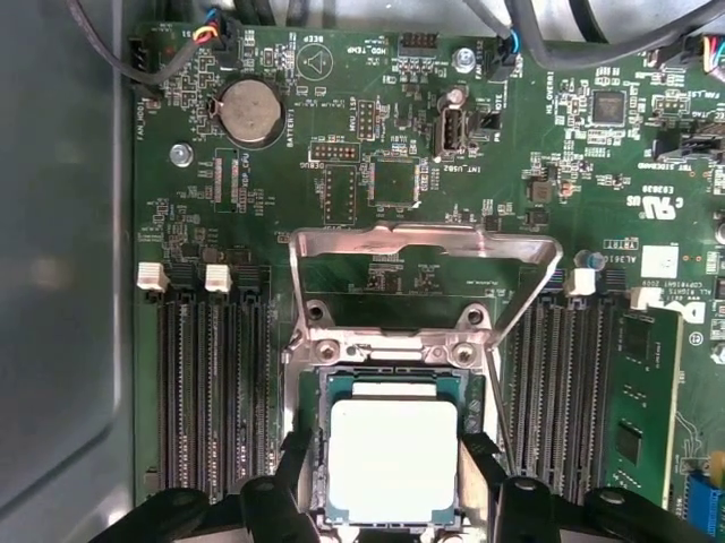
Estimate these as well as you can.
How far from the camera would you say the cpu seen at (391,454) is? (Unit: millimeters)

155 millimetres

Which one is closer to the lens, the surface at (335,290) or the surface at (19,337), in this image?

The surface at (19,337)

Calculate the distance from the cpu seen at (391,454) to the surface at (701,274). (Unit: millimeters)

131 millimetres

